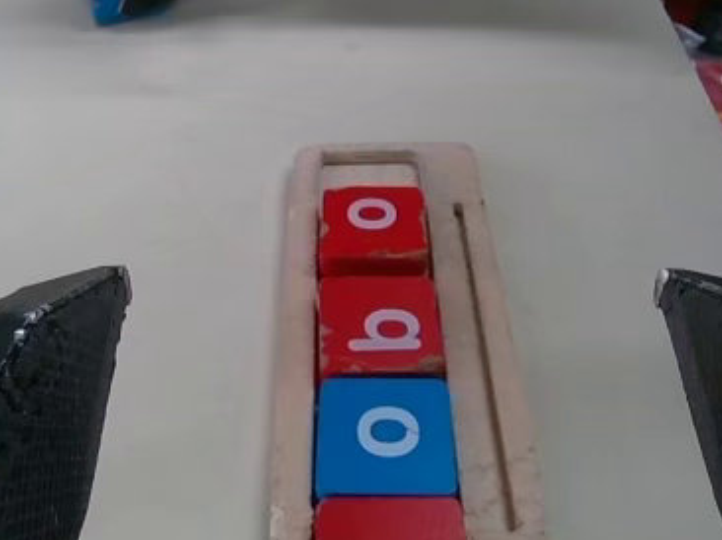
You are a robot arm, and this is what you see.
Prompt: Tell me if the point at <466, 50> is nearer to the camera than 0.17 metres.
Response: No

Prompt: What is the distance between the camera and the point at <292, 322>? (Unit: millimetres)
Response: 208 millimetres

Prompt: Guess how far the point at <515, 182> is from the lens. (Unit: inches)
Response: 10.1 inches

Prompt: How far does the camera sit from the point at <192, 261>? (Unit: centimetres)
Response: 22.8 centimetres

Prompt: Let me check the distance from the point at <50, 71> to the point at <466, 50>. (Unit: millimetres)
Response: 166 millimetres

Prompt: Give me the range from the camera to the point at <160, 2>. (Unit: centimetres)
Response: 32.4 centimetres

